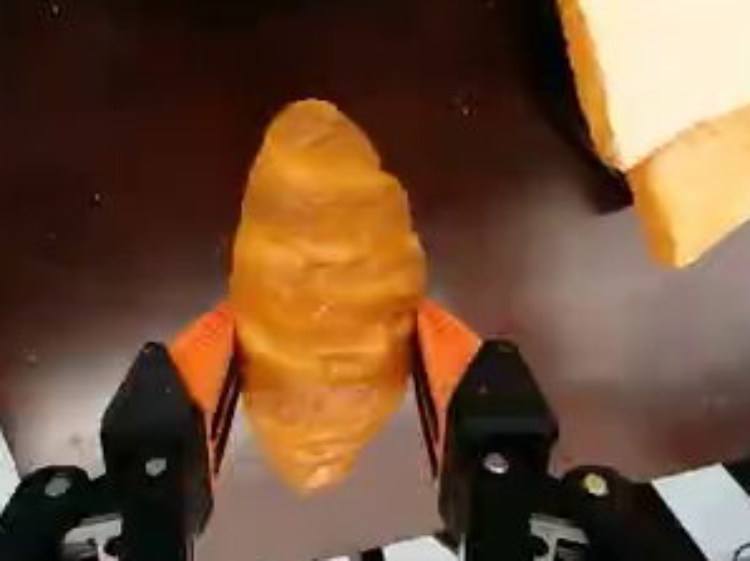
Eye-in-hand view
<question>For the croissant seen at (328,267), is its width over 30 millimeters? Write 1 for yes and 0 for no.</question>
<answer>1</answer>
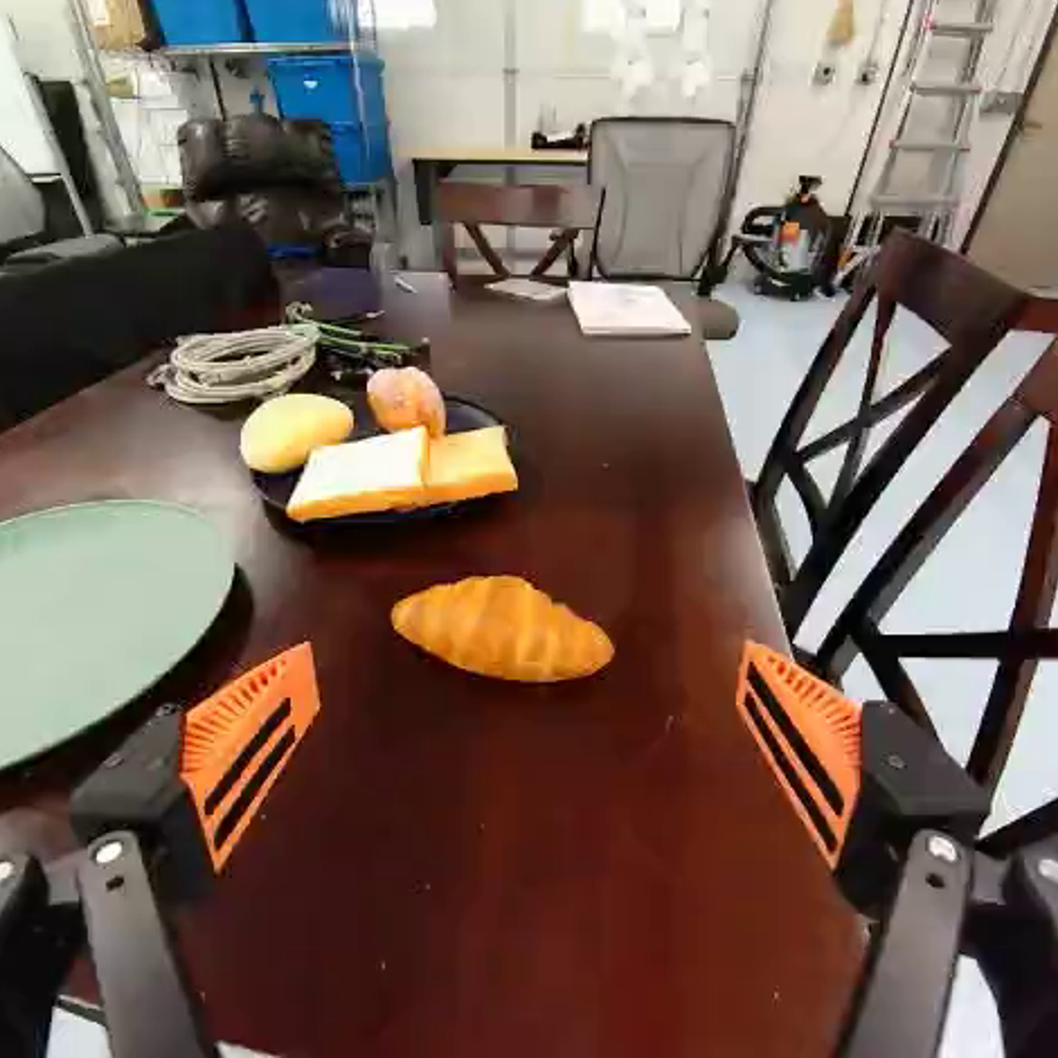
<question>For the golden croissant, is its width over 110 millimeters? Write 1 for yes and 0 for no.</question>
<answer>0</answer>
